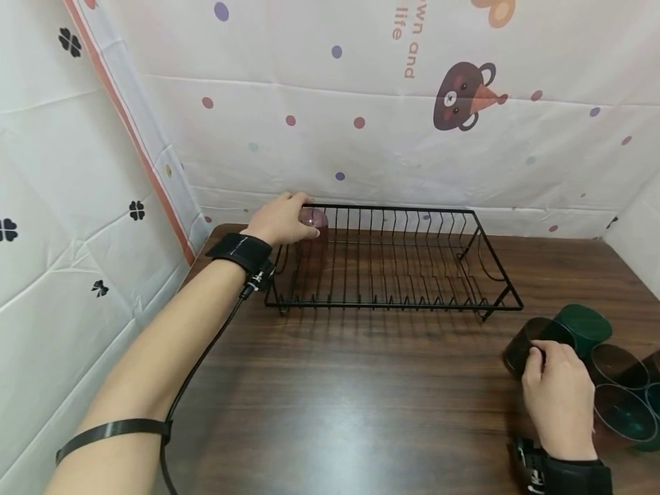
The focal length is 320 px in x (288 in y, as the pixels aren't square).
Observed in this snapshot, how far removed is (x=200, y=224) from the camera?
803mm

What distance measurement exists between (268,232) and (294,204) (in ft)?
0.283

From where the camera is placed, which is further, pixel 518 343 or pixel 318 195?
pixel 318 195

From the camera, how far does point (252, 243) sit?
435 millimetres

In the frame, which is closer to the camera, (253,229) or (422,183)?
(253,229)

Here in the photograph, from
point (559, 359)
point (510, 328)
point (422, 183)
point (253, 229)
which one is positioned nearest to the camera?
point (559, 359)

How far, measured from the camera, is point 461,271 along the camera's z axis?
0.630 metres

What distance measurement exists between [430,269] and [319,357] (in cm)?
29.2

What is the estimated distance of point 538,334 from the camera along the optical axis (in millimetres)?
545

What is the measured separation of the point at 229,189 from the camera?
0.719 m

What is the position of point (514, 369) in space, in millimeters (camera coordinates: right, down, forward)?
(301, 221, 496)

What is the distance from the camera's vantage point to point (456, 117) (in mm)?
537

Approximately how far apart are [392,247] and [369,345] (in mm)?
235

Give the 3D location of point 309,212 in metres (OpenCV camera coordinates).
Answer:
(-0.041, -0.079, 0.658)

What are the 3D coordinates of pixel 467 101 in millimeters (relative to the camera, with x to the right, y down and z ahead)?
(232, -274, 518)

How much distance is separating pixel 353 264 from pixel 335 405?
0.958ft

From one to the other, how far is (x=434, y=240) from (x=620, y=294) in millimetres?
405

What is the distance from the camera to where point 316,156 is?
24.58 inches

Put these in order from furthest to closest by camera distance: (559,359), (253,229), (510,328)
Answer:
1. (510,328)
2. (253,229)
3. (559,359)

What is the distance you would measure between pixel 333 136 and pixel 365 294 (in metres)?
0.329

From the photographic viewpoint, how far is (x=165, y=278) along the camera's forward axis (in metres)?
0.693

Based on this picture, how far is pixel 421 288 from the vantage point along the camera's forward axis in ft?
1.961

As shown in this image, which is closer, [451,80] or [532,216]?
[451,80]
